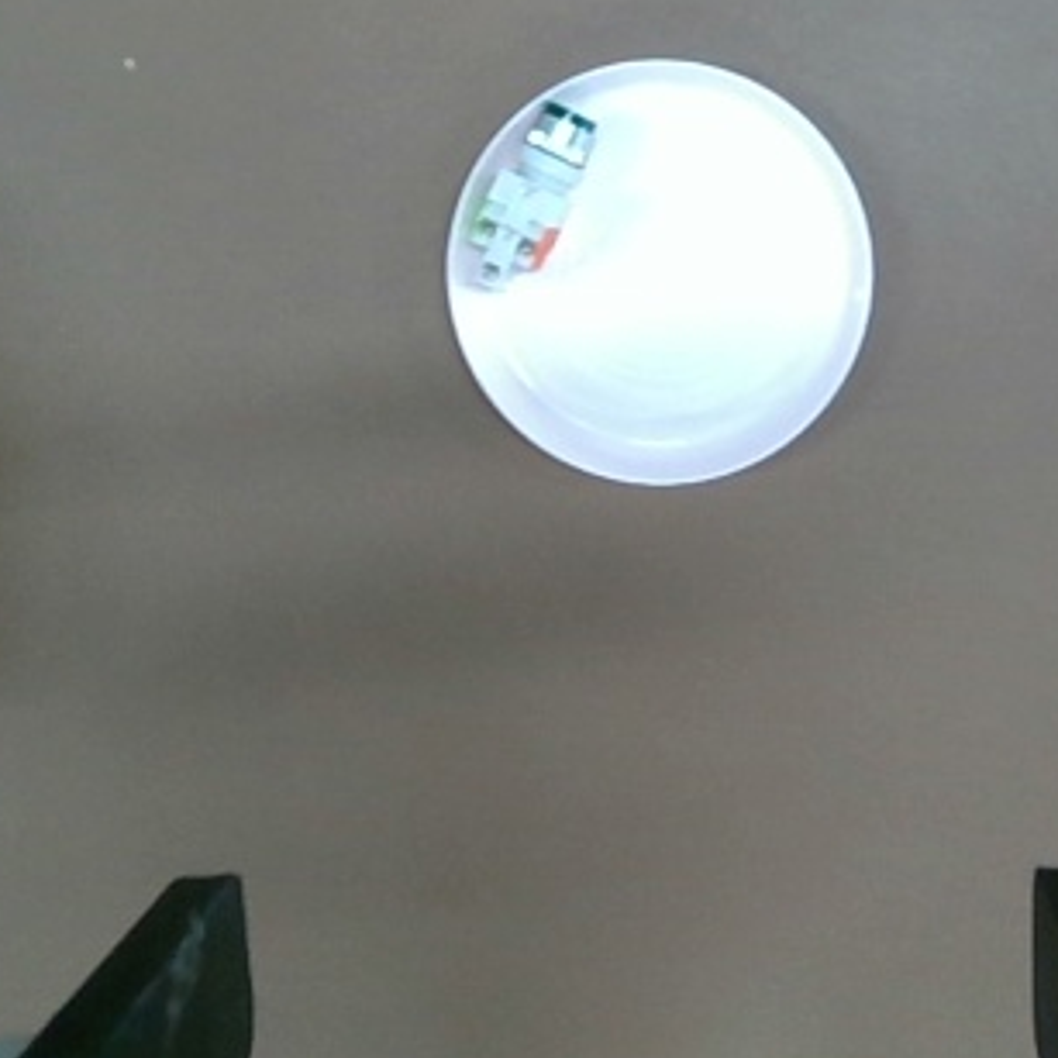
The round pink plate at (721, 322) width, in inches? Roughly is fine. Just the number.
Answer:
7
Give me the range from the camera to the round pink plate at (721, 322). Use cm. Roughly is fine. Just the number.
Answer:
60
